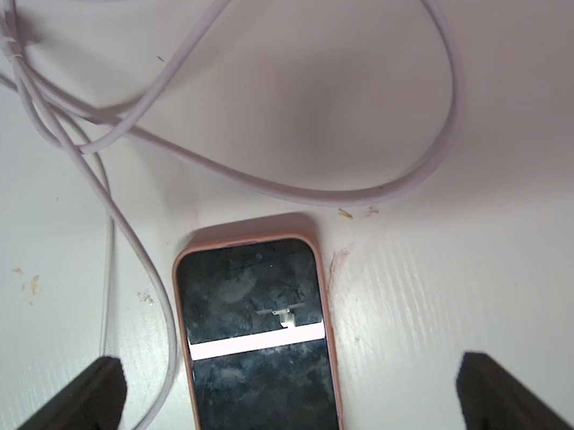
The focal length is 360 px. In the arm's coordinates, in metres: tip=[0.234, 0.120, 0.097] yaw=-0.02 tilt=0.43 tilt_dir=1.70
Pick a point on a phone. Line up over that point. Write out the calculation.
Phone: pixel (251, 306)
Going straight down, the gripper lands at: (300, 277)
Error right in the picture: about -0.025 m
Error up in the picture: about -0.014 m
Picture right, in the arm's axes = (cos(yaw), sin(yaw)) = (cos(-0.02), sin(-0.02)) = (1.000, -0.020)
Picture up, in the arm's axes = (-sin(yaw), cos(yaw)) = (0.020, 1.000)
Move = error right * picture right + error up * picture up = -0.025 * (1.000, -0.020) + (-0.014) * (0.020, 1.000) = (-0.025, -0.013) m
New position = tip + move = (0.234, 0.120) + (-0.025, -0.013) = (0.209, 0.107) m
Length of the move = sqrt((-0.025)^2 + (-0.013)^2) = 0.028 m
Lined up before moving (within 0.02 m)? 0.028 >= 0.02, so no
